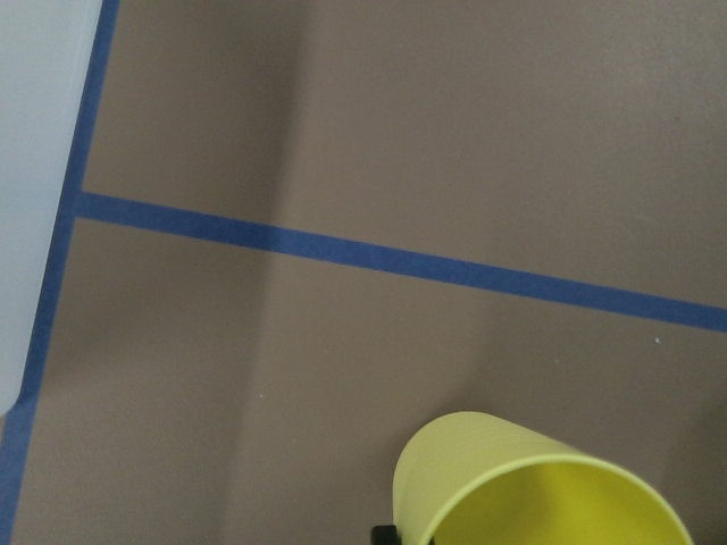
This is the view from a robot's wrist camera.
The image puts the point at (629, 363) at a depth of 0.215 meters.
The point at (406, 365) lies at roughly 0.206 meters from the camera.
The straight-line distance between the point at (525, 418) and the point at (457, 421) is 0.031 meters.
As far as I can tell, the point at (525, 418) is 0.210 meters from the camera.
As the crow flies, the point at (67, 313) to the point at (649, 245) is 0.229 meters.
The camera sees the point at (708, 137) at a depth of 0.220 meters.
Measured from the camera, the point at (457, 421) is 0.199 meters away.
